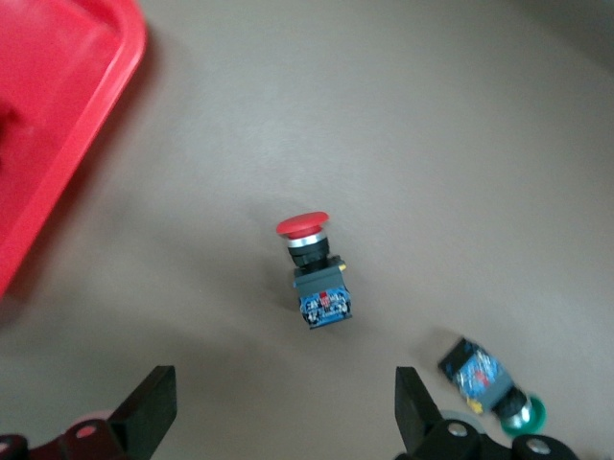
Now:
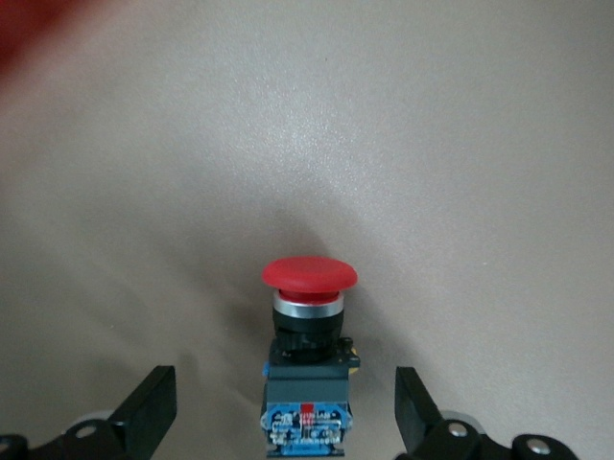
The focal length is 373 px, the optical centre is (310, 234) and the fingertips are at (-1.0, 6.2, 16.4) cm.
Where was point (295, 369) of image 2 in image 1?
[310, 275]
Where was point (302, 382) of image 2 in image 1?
[316, 281]
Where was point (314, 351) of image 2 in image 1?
[317, 262]
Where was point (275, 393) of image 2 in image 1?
[303, 291]
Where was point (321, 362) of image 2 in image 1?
[323, 268]
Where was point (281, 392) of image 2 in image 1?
[306, 290]
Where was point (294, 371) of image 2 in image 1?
[309, 276]
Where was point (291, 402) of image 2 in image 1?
[313, 293]
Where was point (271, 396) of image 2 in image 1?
[302, 293]
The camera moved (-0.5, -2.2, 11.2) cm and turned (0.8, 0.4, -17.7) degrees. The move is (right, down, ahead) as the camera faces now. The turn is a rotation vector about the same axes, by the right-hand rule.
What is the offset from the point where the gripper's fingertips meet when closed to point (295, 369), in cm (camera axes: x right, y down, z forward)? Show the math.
Match in image 1: (310, 275)
Lens distortion: small
Without the rotation = (310, 275) rotated by (-0.8, -0.4, 17.7) degrees = (294, 278)
Parallax in y = 278 - 369 = -91 px
Pixels from centre = 278 - 234 = 44 px
Depth = (focal length * move down - pixels from centre * move ahead) / parallax = (373 * (-2.2) - 44 * 11.2) / (-91) = (-820.6 - 492.8) / (-91) = -1313.4 / (-91) = 14.4 cm
Right of the camera = (x - centre x) * depth / focal length = (295 - 310) * 14.4 / 373 = -0.6 cm
Down from the camera = (y - centre y) * depth / focal length = (369 - 234) * 14.4 / 373 = 5.2 cm
Offset = (right, down, depth) - fingertips = (-0.6, 5.2, 14.4) - (-1.0, 6.2, 16.4) = (0.4, -1.0, -2.0) cm
Is that point where the fingertips would close? maybe
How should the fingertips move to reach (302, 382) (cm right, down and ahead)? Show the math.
Match in image 1: (316, 281)
Lens distortion: small
Without the rotation = (316, 281) rotated by (-0.8, -0.4, 17.7) degrees = (298, 285)
Parallax in y = 285 - 382 = -97 px
Pixels from centre = 285 - 234 = 51 px
Depth = (focal length * move down - pixels from centre * move ahead) / parallax = (373 * (-2.2) - 51 * 11.2) / (-97) = (-820.6 - 571.2) / (-97) = -1391.8 / (-97) = 14.3 cm
Right of the camera = (x - centre x) * depth / focal length = (302 - 310) * 14.3 / 373 = -0.3 cm
Down from the camera = (y - centre y) * depth / focal length = (382 - 234) * 14.3 / 373 = 5.7 cm
Offset = (right, down, depth) - fingertips = (-0.3, 5.7, 14.3) - (-1.0, 6.2, 16.4) = (0.7, -0.5, -2.1) cm
Is that point where the fingertips would close? yes
